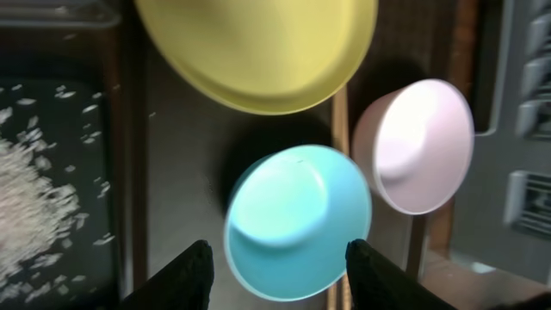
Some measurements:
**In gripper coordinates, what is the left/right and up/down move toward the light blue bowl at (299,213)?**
To line the gripper up with the light blue bowl at (299,213) in its own frame, it should move 2.0 cm to the right and 8.9 cm down.

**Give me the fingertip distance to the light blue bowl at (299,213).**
Straight-line range from the fingertips to the light blue bowl: 16.4 cm.

